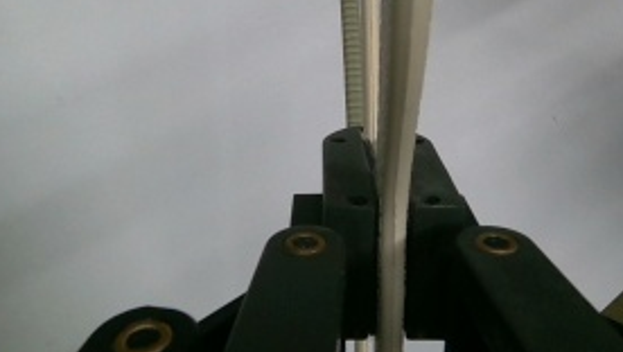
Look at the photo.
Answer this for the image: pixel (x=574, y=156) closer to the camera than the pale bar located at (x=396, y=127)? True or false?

False.

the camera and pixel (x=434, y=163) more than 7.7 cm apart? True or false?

True.

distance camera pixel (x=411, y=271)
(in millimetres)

Approximately 85 mm.

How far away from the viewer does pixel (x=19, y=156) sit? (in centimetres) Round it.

About 25 cm.

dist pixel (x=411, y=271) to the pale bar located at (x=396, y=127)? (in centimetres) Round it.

That's roughly 3 cm.

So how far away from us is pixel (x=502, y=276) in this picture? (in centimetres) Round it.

Roughly 7 cm.

